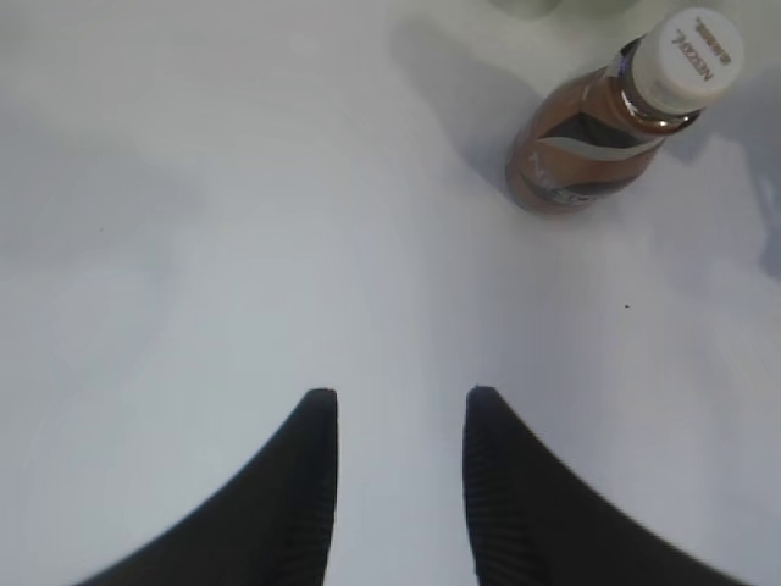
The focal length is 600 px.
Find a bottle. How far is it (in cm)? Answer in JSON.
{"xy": [594, 134], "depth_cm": 25.1}
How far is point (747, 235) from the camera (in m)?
0.365
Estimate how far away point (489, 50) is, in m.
0.368
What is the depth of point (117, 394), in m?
0.343
